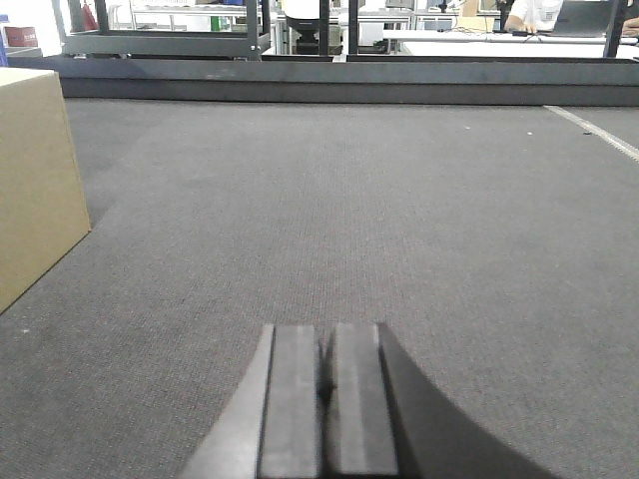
Give the depth of the dark rail at (349,80) relative to the camera. A rough figure will do. 96 centimeters
the depth at the spot at pixel (626,379)? A rough figure will do. 29 centimeters
the depth at the spot at pixel (423,117)? A rough figure will do. 88 centimeters
How long would a straight line from the spot at pixel (600,103) to the dark rail at (349,80) be? A rough figure will do. 48 centimeters
How far does the camera sit from the spot at pixel (462,385)? A rough figure will do. 30 centimeters
